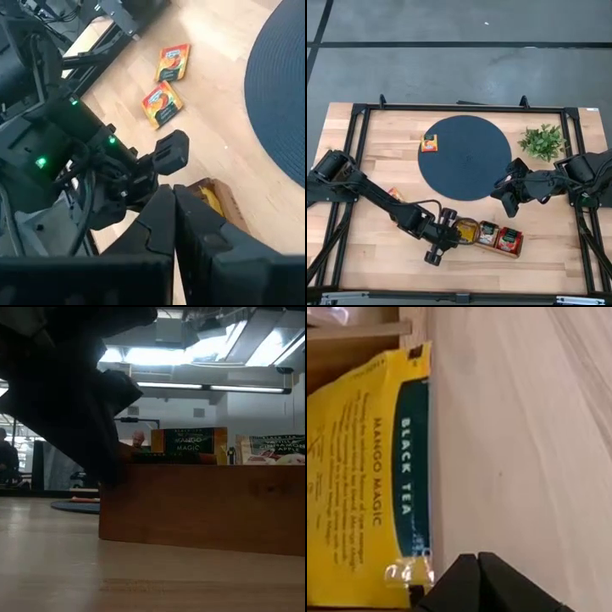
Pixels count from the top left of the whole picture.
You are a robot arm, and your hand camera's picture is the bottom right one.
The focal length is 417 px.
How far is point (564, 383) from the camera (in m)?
0.16
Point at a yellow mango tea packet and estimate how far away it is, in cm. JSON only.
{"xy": [347, 478], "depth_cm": 10.7}
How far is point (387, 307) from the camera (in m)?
0.13
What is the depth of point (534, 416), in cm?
16.0
